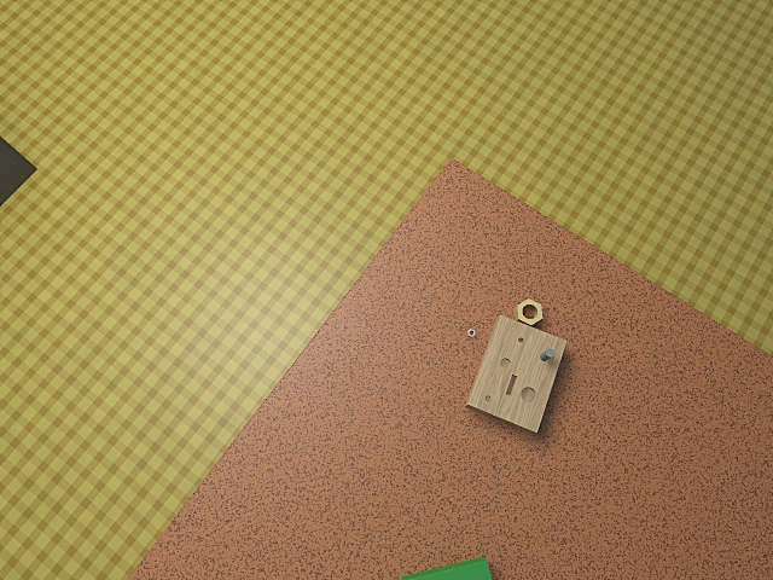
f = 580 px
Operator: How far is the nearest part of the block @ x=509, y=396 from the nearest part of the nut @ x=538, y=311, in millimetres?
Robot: 6
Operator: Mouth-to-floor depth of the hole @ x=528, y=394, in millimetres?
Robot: 7
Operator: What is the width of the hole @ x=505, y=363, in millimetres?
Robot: 13
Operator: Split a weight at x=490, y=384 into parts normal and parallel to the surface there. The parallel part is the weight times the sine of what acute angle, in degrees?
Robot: 0
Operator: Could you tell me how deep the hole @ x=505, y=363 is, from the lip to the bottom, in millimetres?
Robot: 5
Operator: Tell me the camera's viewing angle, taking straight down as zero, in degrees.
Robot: 18
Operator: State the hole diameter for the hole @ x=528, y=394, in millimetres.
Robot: 19
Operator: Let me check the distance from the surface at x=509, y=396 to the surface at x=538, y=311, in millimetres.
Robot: 125
